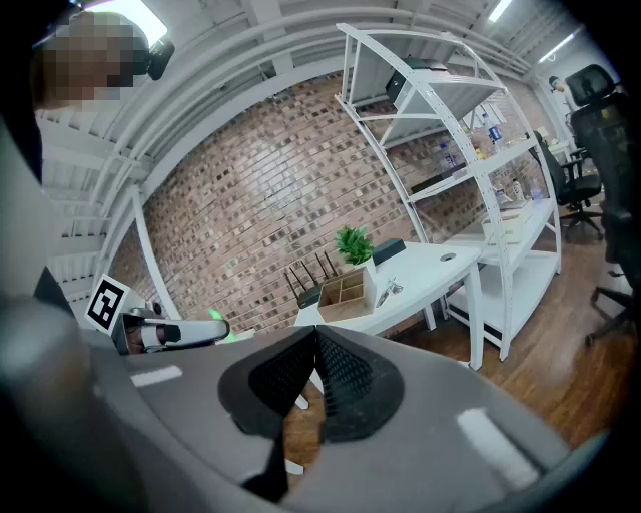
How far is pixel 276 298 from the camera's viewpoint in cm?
107.7

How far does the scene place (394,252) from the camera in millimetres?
840

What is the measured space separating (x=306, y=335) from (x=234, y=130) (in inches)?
59.94

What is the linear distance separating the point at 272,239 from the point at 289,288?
36.4 centimetres

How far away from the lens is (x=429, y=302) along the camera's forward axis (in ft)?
1.342

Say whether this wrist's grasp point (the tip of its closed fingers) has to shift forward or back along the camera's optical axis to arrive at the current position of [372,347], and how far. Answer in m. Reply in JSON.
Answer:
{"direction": "back", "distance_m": 0.036}

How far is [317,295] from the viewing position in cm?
78.7

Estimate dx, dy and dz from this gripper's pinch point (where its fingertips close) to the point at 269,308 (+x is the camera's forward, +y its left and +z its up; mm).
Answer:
(983, 362, -368)

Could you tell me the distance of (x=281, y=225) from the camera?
3.352ft

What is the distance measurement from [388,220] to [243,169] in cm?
111.2

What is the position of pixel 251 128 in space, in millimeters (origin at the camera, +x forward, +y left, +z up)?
(945, 526, 985)

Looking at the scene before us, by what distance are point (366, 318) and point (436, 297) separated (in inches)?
9.47

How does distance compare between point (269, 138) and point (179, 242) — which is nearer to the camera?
point (269, 138)

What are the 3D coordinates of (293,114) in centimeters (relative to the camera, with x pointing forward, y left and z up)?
(91.9, 18.7, 106.4)

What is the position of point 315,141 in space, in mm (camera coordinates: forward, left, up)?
(940, 16, 794)

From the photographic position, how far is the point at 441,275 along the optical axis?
42.0 centimetres

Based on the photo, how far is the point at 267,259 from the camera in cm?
105.1

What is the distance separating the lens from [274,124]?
3.067ft

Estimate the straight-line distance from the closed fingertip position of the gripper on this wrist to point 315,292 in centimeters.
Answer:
74.4

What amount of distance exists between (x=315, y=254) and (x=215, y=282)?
0.862m

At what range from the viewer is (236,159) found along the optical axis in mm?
981

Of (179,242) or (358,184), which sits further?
(179,242)

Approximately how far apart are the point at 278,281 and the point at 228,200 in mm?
718

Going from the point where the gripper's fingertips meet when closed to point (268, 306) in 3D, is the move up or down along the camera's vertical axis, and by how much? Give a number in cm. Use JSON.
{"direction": "down", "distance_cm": 35.2}
